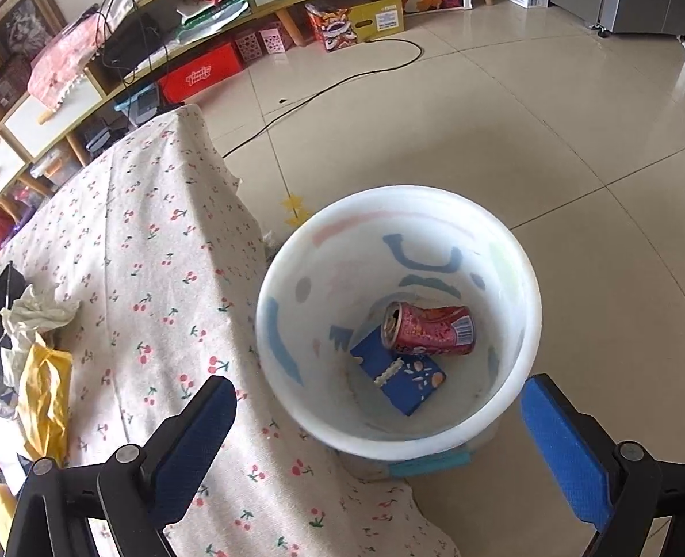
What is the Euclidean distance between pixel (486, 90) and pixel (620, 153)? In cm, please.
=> Roughly 36.5 centimetres.
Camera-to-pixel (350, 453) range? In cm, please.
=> Somewhere near 18.7 centimetres.
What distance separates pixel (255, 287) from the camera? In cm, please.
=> It's 29.5 centimetres away.
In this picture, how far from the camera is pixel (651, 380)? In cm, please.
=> Around 39.1 centimetres.
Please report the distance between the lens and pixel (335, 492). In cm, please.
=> 19.9 centimetres or so.
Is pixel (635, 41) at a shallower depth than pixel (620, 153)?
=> no
